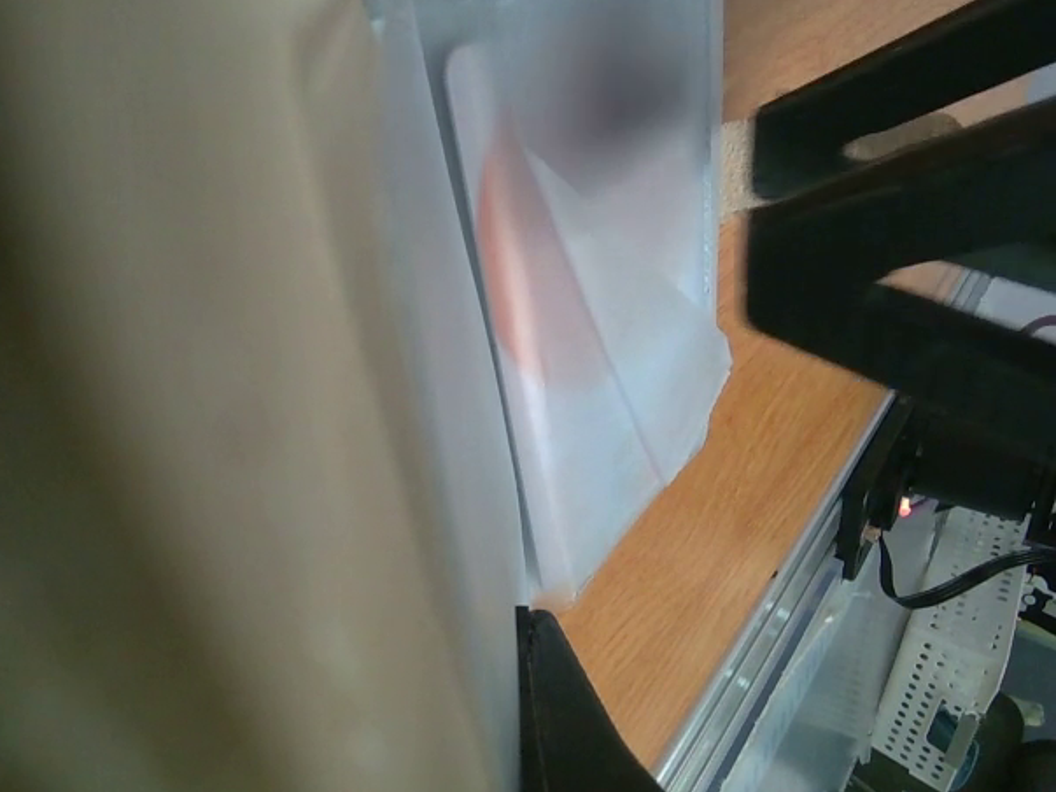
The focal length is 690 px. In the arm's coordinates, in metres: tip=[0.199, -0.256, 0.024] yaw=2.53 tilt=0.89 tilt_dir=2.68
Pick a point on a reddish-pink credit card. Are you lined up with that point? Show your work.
Reddish-pink credit card: pixel (522, 279)
Going straight down, the gripper lands at: (442, 618)
Gap right in the picture ≈ 0.016 m
Gap up in the picture ≈ 0.048 m
Picture right, in the arm's axes = (cos(yaw), sin(yaw)) = (cos(2.53), sin(2.53)) = (-0.819, 0.574)
Picture up, in the arm's axes = (-sin(yaw), cos(yaw)) = (-0.574, -0.819)
Move = gap right * picture right + gap up * picture up = 0.016 * (-0.819, 0.574) + 0.048 * (-0.574, -0.819) = (-0.041, -0.030) m
Target = tip + move = (0.199, -0.256) + (-0.041, -0.030) = (0.158, -0.286) m
Distance to move = sqrt((-0.041)^2 + (-0.030)^2) = 0.051 m
Lined up (within 0.02 m)? 0.051 >= 0.02, so no
